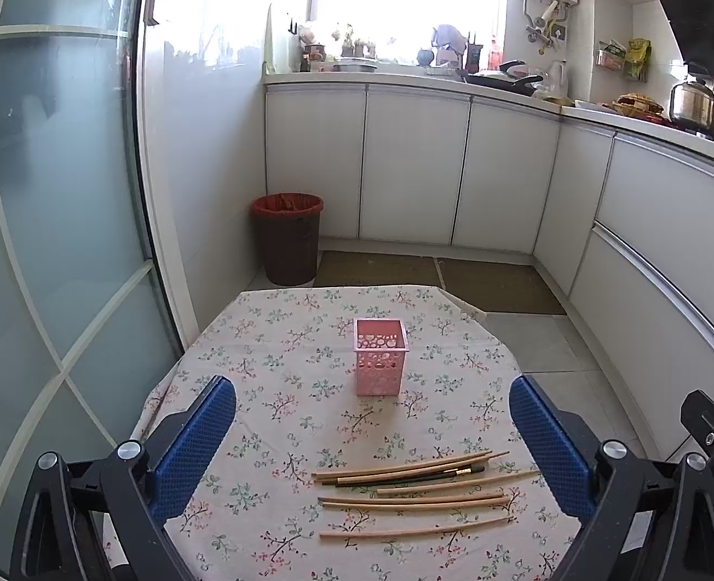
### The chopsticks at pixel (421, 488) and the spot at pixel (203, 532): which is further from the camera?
the chopsticks at pixel (421, 488)

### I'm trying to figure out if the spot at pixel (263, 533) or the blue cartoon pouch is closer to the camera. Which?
not in the image

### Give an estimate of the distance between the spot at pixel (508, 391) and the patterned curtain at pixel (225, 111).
not in this picture

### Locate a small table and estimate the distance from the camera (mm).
(265, 541), 305 millimetres

